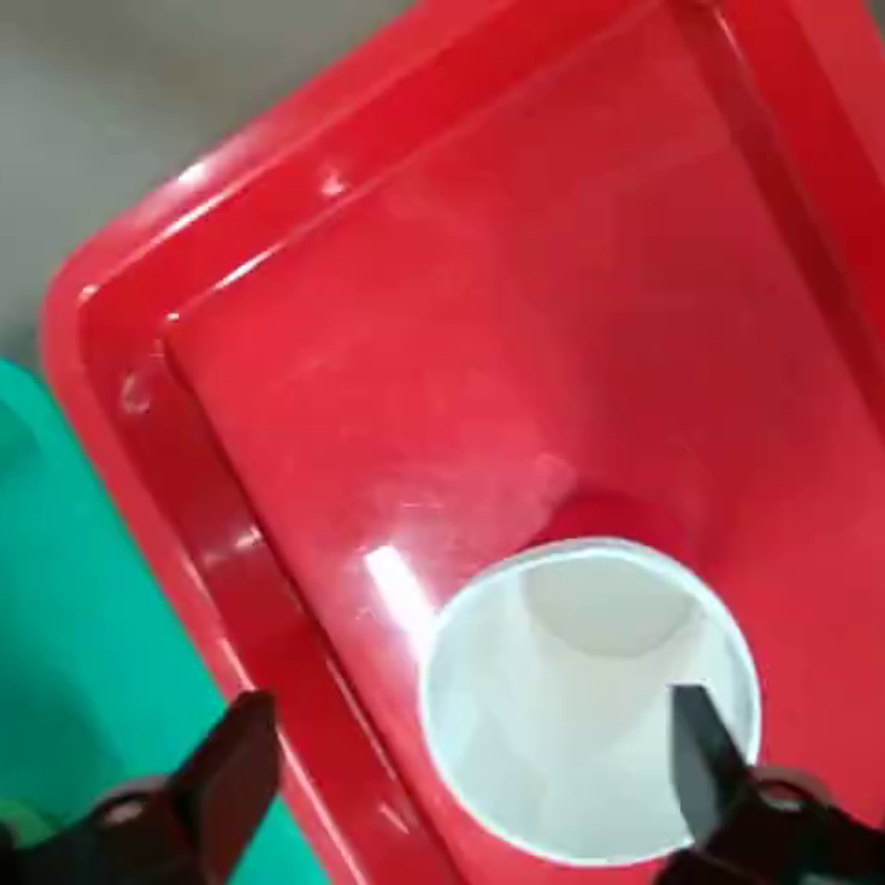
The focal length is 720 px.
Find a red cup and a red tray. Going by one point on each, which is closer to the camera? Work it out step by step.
Red cup: at (572, 699), depth ≈ 20.5 cm
Red tray: at (814, 555), depth ≈ 22.7 cm
Depths: 20.5 < 22.7
Closer to the camera: red cup
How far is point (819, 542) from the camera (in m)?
0.226
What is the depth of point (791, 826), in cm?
9.1
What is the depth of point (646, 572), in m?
0.228
